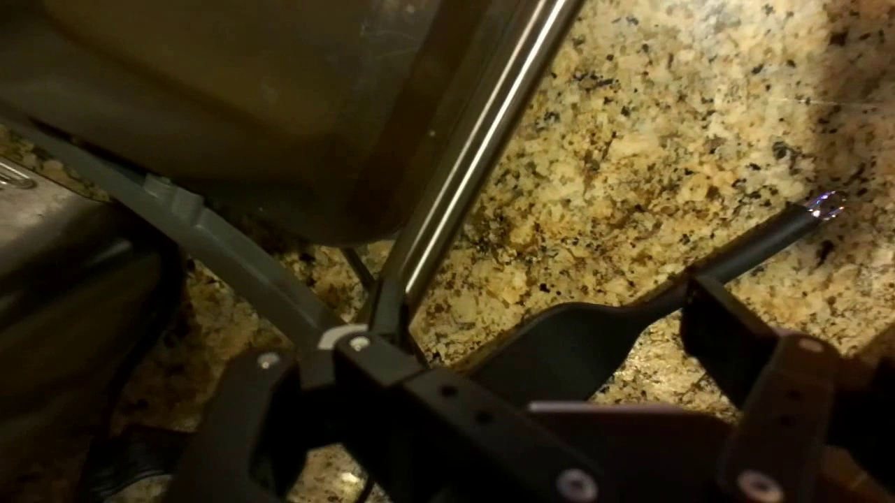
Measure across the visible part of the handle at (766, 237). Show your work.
Physical span ≈ 17.3 cm
Opposite edges: (642, 315), (839, 193)
Apparent span = √((839 − 642)² + (315 − 193)²) = 232 px
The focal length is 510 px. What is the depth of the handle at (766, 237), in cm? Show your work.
Depth = focal length × physical span ÷ apparent span = 510 × 17.3 ÷ 232 = 38.0 cm
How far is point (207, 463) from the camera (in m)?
0.080
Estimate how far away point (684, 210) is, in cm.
39.7
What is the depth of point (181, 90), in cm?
22.7
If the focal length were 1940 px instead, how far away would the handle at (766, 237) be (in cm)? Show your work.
Depth = focal length × physical span ÷ apparent span = 1940 × 17.3 ÷ 232 = 144.7 cm
